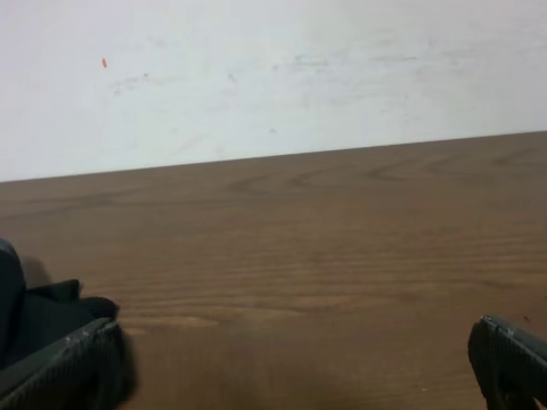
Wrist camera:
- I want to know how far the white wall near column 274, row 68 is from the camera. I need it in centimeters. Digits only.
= 54.3
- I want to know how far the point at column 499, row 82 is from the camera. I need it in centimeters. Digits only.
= 57.2
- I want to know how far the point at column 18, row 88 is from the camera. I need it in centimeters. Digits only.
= 54.8
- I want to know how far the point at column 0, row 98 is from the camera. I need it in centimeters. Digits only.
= 55.4
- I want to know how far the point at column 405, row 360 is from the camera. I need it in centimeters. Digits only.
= 27.0
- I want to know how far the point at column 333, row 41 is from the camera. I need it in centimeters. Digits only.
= 52.9
